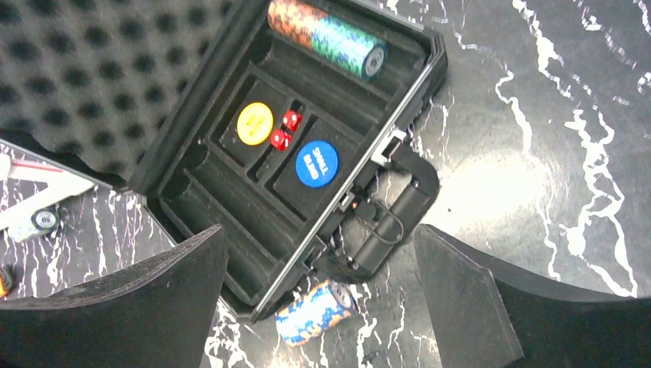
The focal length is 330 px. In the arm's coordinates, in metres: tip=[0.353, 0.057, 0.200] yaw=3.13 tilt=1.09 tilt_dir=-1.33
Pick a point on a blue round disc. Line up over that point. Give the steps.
Blue round disc: at (317, 160)
Where the gripper would land: (402, 234)
Gap right in the picture: about -0.086 m
Gap up in the picture: about 0.079 m
Picture right, in the arm's axes = (cos(yaw), sin(yaw)) = (cos(3.13), sin(3.13)) = (-1.000, 0.012)
Picture up, in the arm's axes = (-sin(yaw), cos(yaw)) = (-0.012, -1.000)
Move = gap right * picture right + gap up * picture up = -0.086 * (-1.000, 0.012) + 0.079 * (-0.012, -1.000) = (0.085, -0.080) m
New position = tip + move = (0.353, 0.057) + (0.085, -0.080) = (0.438, -0.023) m
Distance to move = sqrt(0.085^2 + (-0.080)^2) = 0.117 m
Lined up to begin with (within 0.02 m)? 0.117 >= 0.02, so no
